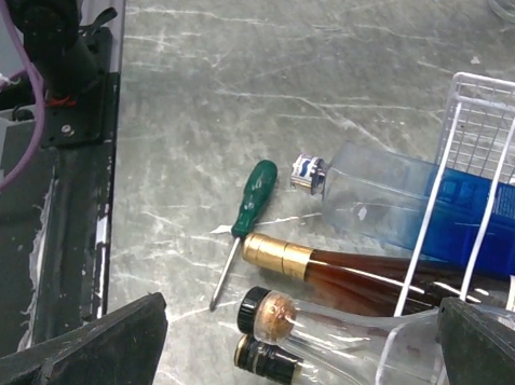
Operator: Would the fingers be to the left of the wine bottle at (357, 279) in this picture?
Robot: Yes
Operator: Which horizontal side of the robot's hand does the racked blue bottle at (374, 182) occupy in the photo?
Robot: Right
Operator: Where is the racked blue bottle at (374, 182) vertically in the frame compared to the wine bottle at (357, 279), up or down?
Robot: Up
